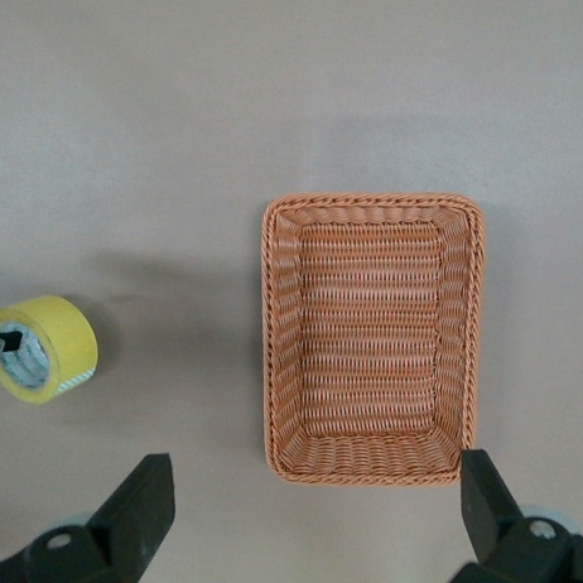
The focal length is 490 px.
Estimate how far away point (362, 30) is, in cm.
56.6
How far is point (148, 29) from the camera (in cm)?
57.2
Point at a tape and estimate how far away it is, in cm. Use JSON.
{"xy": [53, 361], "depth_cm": 52.0}
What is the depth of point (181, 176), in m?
0.594
